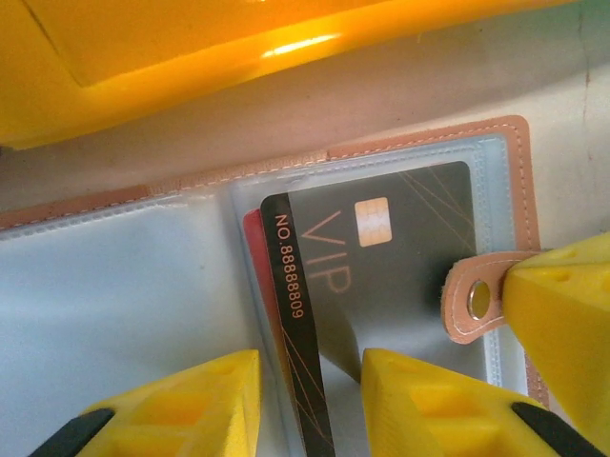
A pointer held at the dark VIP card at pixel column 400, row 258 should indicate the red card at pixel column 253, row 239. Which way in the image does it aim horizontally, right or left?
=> left
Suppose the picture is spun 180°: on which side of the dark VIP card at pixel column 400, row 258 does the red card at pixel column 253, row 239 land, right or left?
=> right
